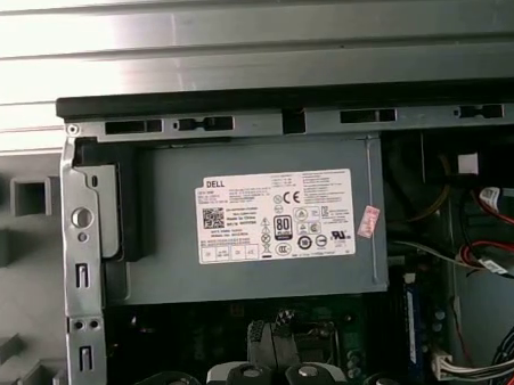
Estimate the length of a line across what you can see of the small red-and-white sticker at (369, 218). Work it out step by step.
True size ≈ 1.6 cm
Edges: (364, 237), (373, 207)
Size in the image = √((373 − 364)² + (237 − 207)²) = 31 px
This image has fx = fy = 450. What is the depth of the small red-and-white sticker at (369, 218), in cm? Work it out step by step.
Distance = focal length × true size ÷ size in the image = 450 × 1.6 ÷ 31 = 23.2 cm
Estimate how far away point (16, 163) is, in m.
0.371
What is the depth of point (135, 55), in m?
0.379
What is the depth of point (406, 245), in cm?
36.2
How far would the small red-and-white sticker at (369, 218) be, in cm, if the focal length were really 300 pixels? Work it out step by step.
Distance = focal length × true size ÷ size in the image = 300 × 1.6 ÷ 31 = 15.5 cm
